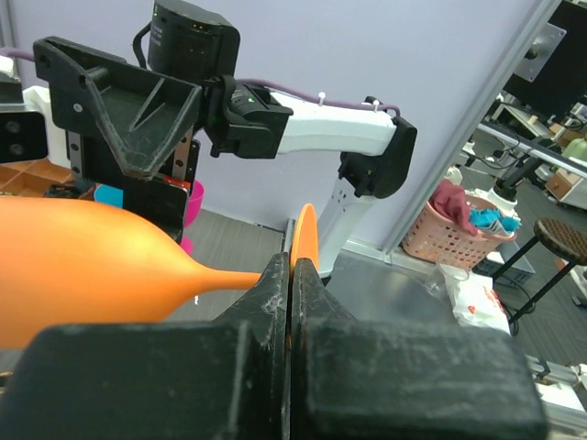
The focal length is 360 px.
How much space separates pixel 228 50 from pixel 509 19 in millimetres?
642

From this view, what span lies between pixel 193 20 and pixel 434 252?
36.11 inches

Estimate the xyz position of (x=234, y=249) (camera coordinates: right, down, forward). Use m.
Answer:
(-0.140, 0.069, 0.855)

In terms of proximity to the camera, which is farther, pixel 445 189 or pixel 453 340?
pixel 445 189

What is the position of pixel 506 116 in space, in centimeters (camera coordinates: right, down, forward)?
(261.2, -127.4, 433.6)

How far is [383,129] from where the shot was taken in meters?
0.462

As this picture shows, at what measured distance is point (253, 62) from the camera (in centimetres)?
76.8

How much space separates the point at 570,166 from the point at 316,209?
2.198 ft

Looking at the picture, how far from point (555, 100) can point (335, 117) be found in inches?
26.65

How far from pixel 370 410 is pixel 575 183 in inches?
200.36

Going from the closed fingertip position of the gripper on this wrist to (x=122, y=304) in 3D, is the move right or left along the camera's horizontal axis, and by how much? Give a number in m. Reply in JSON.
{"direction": "left", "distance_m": 0.071}

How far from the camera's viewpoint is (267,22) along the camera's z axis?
719mm

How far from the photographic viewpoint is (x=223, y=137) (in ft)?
1.106

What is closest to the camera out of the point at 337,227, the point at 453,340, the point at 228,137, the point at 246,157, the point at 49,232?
the point at 453,340

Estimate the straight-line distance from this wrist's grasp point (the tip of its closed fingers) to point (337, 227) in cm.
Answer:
45.3

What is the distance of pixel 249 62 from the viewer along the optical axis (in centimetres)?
77.5

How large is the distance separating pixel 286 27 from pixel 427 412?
2.639 feet

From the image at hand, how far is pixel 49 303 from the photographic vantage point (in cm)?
14.5

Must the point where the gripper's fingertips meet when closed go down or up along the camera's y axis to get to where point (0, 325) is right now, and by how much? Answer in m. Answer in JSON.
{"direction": "down", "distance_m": 0.027}

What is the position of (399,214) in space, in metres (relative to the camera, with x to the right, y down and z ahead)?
(0.286, -0.016, 0.964)

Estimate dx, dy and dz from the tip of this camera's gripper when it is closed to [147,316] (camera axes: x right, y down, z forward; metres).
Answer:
(-0.064, 0.026, 0.011)

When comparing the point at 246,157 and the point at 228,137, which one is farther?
the point at 246,157

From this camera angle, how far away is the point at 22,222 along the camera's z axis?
149 mm

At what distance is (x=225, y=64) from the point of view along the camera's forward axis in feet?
1.044

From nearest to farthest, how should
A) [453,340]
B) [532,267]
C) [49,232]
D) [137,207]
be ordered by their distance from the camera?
[453,340]
[49,232]
[137,207]
[532,267]

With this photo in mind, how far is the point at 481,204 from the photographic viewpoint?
3.619ft

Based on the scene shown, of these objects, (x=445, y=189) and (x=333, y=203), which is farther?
(x=445, y=189)
